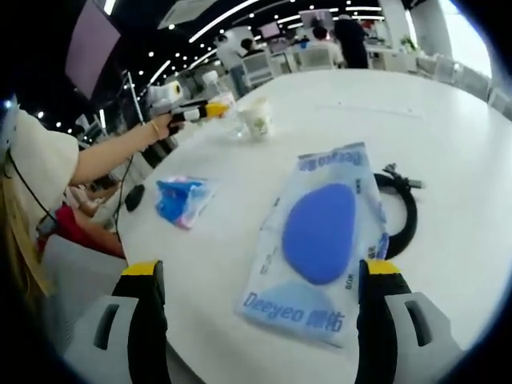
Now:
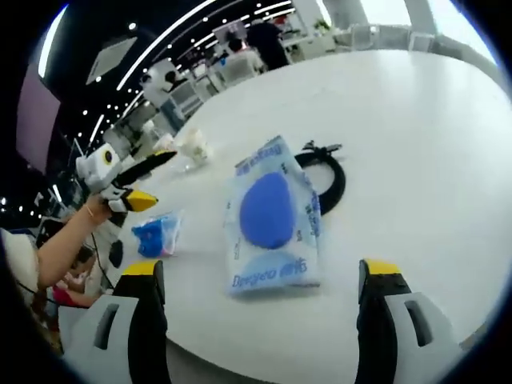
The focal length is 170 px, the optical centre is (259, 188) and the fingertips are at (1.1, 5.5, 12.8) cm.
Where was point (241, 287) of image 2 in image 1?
[254, 311]
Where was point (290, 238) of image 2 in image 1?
[336, 278]
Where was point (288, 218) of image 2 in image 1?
[344, 252]
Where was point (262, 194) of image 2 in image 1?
[322, 206]
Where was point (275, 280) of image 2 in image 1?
[299, 325]
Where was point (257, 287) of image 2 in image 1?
[275, 322]
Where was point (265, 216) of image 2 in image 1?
[316, 236]
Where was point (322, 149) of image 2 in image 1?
[404, 180]
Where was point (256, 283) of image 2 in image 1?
[275, 318]
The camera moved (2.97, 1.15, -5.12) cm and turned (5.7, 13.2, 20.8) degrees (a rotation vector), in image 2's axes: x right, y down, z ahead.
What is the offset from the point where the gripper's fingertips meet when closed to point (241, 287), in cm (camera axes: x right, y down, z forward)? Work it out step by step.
Match in image 1: (254, 311)
Lens distortion: too large to triangulate
Depth by eye ≈ 16.0 cm
Right of the camera ≈ -2.0 cm
Down from the camera ≈ 10.6 cm
From the fingertips = (right, down, depth) − fingertips = (-2.0, 10.6, 16.0) − (1.1, 5.5, 12.8) = (-3.1, 5.1, 3.2) cm
Between the fingers? no
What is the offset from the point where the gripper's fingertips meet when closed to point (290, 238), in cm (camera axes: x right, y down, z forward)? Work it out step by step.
Match in image 1: (336, 278)
Lens distortion: too large to triangulate
Depth by eye ≈ 17.5 cm
Right of the camera ≈ 3.3 cm
Down from the camera ≈ 5.3 cm
From the fingertips = (right, down, depth) − fingertips = (3.3, 5.3, 17.5) − (1.1, 5.5, 12.8) = (2.2, -0.2, 4.7) cm
Between the fingers? no
